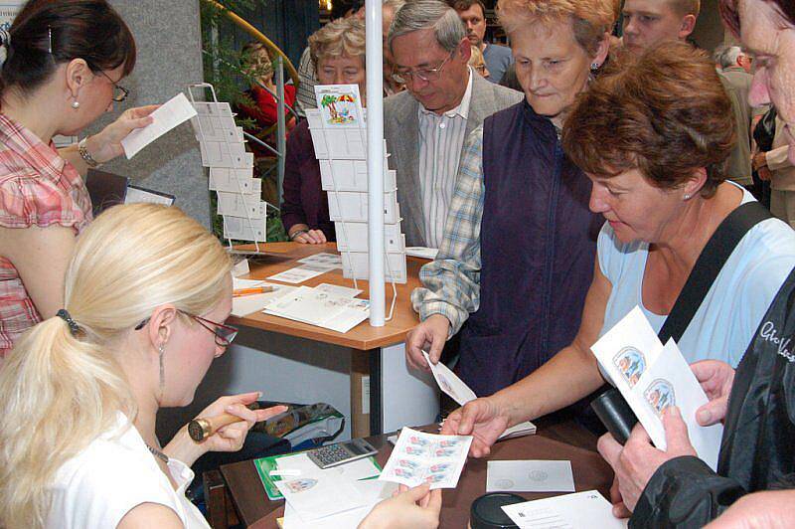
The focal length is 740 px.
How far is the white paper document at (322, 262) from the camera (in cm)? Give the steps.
Edge pixels: (297, 261), (341, 266)
Real size ≈ 18.3 cm
Size in the image = √((341 - 297)² + (266 - 261)²) = 44 px
Depth = focal length × real size / size in the image = 740 × 18.3 / 44 = 307.8 cm
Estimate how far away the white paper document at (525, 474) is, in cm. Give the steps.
Edge pixels: (486, 476), (573, 476)
Real size ≈ 18.0 cm
Size in the image = 573 - 486 = 87 px
Depth = focal length × real size / size in the image = 740 × 18.0 / 87 = 153.1 cm
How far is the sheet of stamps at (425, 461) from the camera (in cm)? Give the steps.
Edge pixels: (389, 455), (464, 466)
Real size ≈ 14.8 cm
Size in the image = √((464 - 389)² + (466 - 455)²) = 76 px
Depth = focal length × real size / size in the image = 740 × 14.8 / 76 = 144.1 cm
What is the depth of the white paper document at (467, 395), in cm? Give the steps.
Edge pixels: (423, 358), (535, 432)
Real size ≈ 31.6 cm
Size in the image = √((535 - 423)² + (432 - 358)²) = 134 px
Depth = focal length × real size / size in the image = 740 × 31.6 / 134 = 174.5 cm
